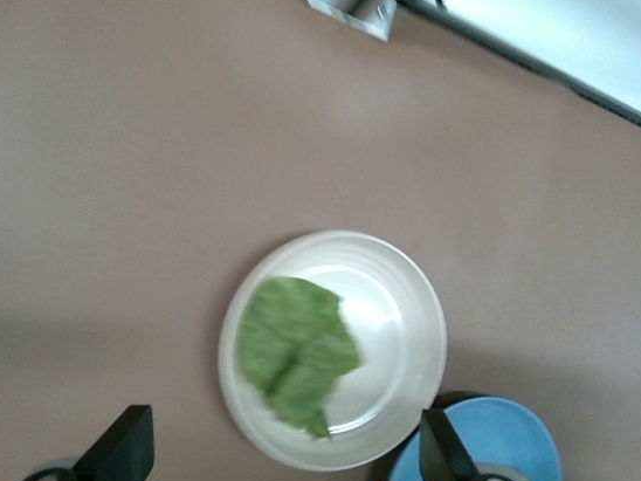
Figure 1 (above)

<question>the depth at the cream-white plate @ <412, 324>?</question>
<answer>~40.2 centimeters.</answer>
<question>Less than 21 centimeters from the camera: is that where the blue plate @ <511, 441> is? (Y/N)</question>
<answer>N.</answer>
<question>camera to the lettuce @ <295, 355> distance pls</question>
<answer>~35.2 centimeters.</answer>
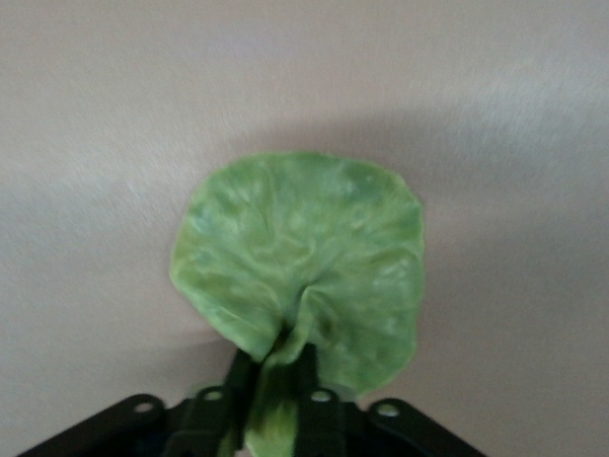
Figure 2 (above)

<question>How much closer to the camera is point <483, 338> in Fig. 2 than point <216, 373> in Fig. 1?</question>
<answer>19.6 centimeters.</answer>
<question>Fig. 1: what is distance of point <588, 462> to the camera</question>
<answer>~48.3 centimeters.</answer>
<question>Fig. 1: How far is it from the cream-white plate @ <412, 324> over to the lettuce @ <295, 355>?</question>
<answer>~11.4 centimeters.</answer>
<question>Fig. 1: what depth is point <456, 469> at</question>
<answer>~11.3 centimeters.</answer>
